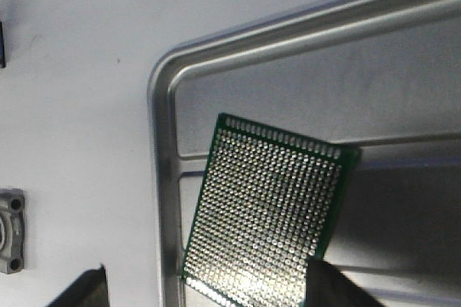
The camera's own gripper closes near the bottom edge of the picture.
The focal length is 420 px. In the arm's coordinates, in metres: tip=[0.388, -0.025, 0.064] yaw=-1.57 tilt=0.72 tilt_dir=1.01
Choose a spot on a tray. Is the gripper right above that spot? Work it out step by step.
Tray: pixel (368, 72)
Going straight down, the gripper lands at: (295, 262)
Error right in the image ≈ 0.029 m
Error up in the image ≈ 0.068 m
Image right, in the arm's axes = (cos(yaw), sin(yaw)) = (cos(-1.57), sin(-1.57)) = (0.001, -1.000)
Image up, in the arm's axes = (-sin(yaw), cos(yaw)) = (1.000, 0.001)
Move = error right · image right + error up · image up = 0.029 · (0.001, -1.000) + 0.068 · (1.000, 0.001) = (0.068, -0.029) m
Goal = tip + move = (0.388, -0.025) + (0.068, -0.029) = (0.456, -0.054) m
Distance to move = √(0.068² + (-0.029)²) = 0.074 m
Lined up (within 0.02 m)? 0.074 ≥ 0.02, so no
